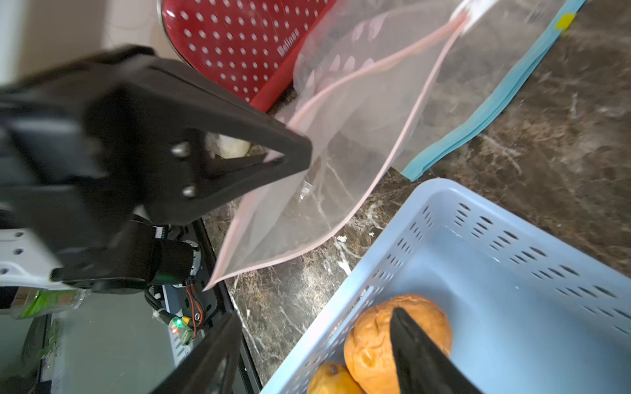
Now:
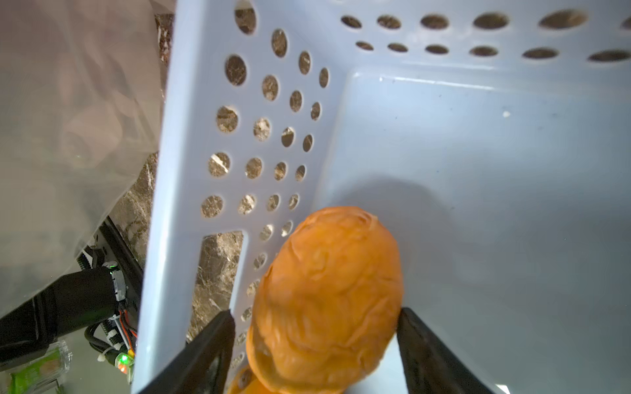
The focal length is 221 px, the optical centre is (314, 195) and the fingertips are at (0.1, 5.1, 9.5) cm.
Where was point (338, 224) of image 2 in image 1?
[430, 310]
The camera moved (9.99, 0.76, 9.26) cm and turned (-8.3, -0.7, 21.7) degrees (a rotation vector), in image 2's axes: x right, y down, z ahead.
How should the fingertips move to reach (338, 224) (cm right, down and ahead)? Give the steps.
Same point in image 1: (430, 310)
Lens distortion: small
Corrected for the turn = (430, 310) rotated by (8.3, 0.7, -21.7) degrees = (455, 225)
Disparity in x = 455 - 338 = 117 px
Pixels from centre = 455 - 314 = 141 px
Depth = (focal length * move right - pixels from centre * move ahead) / disparity = (221 * 9.99 - 141 * 9.26) / 117 = (2207.79 - 1305.66) / 117 = 902.13 / 117 = 7.7 cm
Right of the camera = (x - centre x) * depth / focal length = (338 - 314) * 7.7 / 221 = 0.8 cm
Down from the camera = (y - centre y) * depth / focal length = (224 - 195) * 7.7 / 221 = 1.0 cm
From the fingertips = (right, down, depth) - fingertips = (0.8, 1.0, 7.7) - (0.1, 5.1, 9.5) = (0.7, -4.1, -1.8) cm
Between the fingers? no
